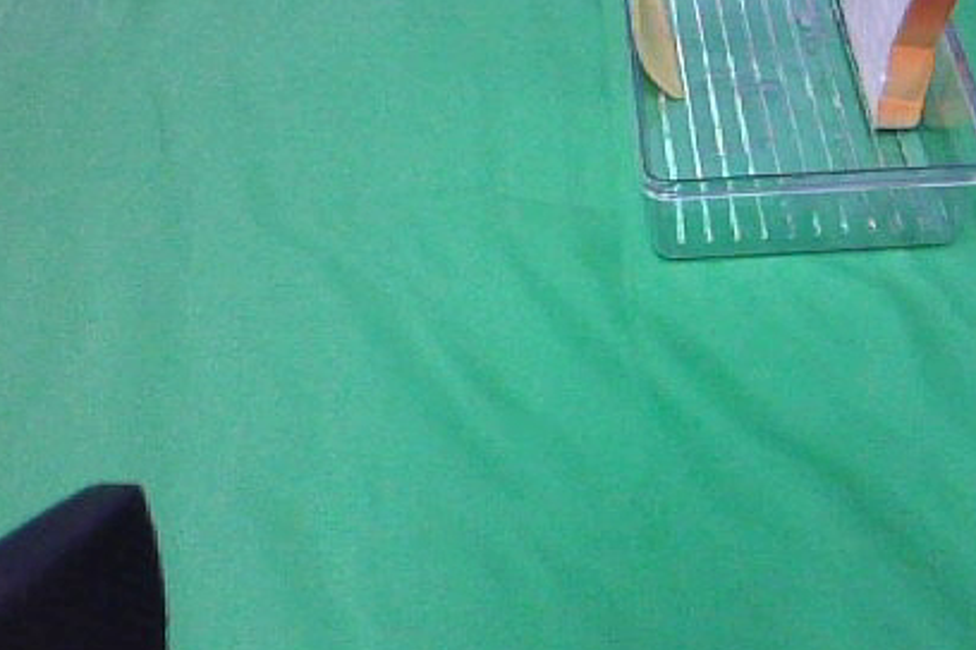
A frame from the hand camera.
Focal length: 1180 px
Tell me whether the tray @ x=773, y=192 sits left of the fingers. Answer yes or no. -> no
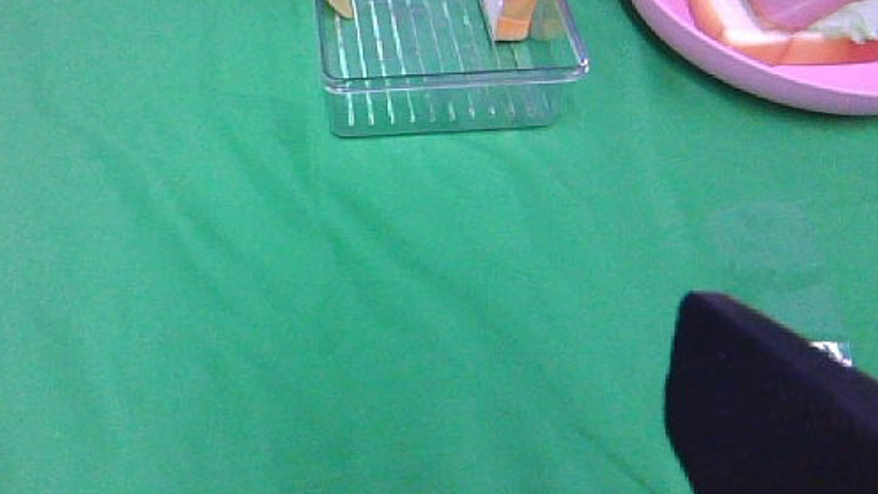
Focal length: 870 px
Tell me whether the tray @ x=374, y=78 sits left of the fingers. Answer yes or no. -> no
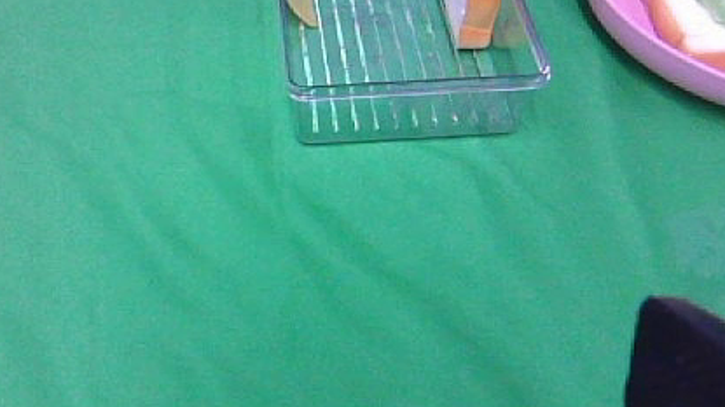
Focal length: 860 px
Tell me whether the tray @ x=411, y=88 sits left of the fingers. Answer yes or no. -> no
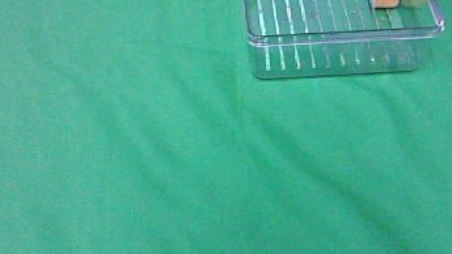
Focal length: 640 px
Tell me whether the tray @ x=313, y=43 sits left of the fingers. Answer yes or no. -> no
